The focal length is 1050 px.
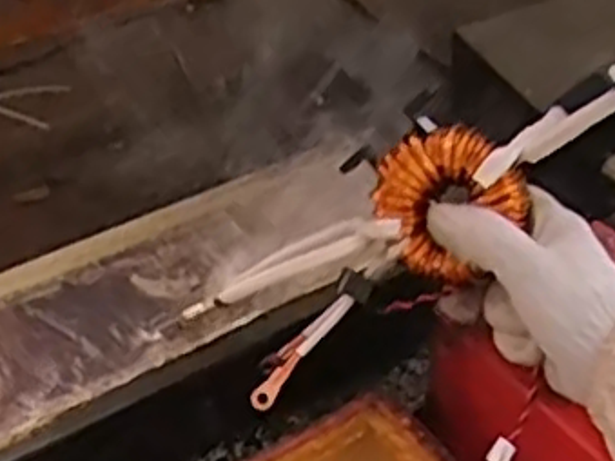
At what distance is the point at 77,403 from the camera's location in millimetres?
583

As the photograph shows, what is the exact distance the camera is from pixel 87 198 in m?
0.862

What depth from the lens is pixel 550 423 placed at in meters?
0.526

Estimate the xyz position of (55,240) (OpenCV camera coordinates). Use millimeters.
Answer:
(-190, 9, 826)

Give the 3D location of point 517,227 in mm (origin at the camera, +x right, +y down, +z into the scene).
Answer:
(106, -1, 521)

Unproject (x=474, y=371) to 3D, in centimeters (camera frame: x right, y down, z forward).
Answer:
(9.2, 7.7, 56.8)

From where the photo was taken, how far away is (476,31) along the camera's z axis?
3.007ft

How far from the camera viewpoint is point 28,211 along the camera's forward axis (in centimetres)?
84.3

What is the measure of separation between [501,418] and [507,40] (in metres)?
0.428

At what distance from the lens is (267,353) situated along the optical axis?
24.33 inches

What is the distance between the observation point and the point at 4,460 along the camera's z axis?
556 mm

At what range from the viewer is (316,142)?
68.3 cm

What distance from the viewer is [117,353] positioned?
0.611m
